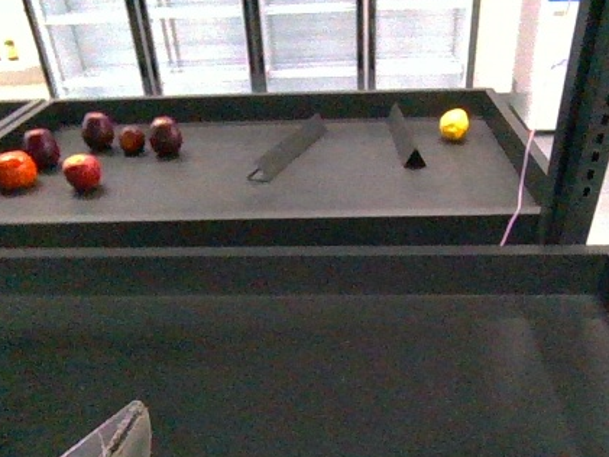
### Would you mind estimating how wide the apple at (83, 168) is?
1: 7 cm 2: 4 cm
1: 7 cm

